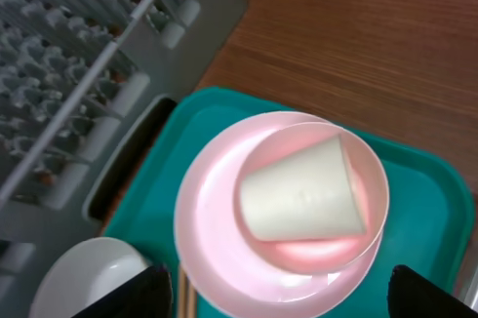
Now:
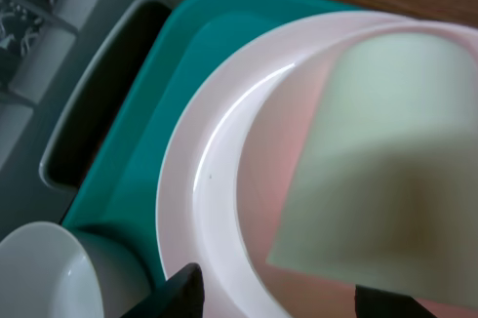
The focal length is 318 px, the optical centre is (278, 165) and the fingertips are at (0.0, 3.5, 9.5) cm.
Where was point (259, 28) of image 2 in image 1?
[234, 117]
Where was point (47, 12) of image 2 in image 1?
[106, 108]
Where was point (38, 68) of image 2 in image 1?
[95, 141]
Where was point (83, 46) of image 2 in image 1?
[123, 126]
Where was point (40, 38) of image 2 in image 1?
[98, 123]
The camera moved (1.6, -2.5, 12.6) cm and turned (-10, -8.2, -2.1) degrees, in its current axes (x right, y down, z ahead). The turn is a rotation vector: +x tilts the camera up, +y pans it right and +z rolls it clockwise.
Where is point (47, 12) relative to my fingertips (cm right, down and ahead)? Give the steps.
Match in image 1: (106, 108)
Lens distortion: small
Without the rotation = (106, 108) rotated by (10, 8.2, 2.1) degrees = (158, 48)
Disparity in x = 158 - 47 = 111 px
Pixels from centre = 158 - 278 = -120 px
Depth = (focal length × move right - pixels from centre × move ahead) / disparity = (318 × 1.6 - (-120) × 12.6) / 111 = (508.8 - (-1512)) / 111 = 2020.8 / 111 = 18.2 cm
Right of the camera ≈ -13.4 cm
Down from the camera ≈ -8.9 cm
From the fingertips = (right, down, depth) - fingertips = (-13.4, -8.9, 18.2) - (0.0, 3.5, 9.5) = (-13.4, -12.4, 8.7) cm
Between the fingers? no
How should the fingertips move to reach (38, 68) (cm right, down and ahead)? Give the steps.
Match in image 1: (95, 141)
Lens distortion: small
Without the rotation = (95, 141) rotated by (10, 8.2, 2.1) degrees = (149, 82)
Disparity in x = 149 - 38 = 111 px
Pixels from centre = 149 - 278 = -129 px
Depth = (focal length × move right - pixels from centre × move ahead) / disparity = (318 × 1.6 - (-129) × 12.6) / 111 = (508.8 - (-1625.4)) / 111 = 2134.2 / 111 = 19.2 cm
Right of the camera ≈ -14.7 cm
Down from the camera ≈ -6.0 cm
From the fingertips = (right, down, depth) - fingertips = (-14.7, -6.0, 19.2) - (0.0, 3.5, 9.5) = (-14.7, -9.5, 9.7) cm
Between the fingers? no
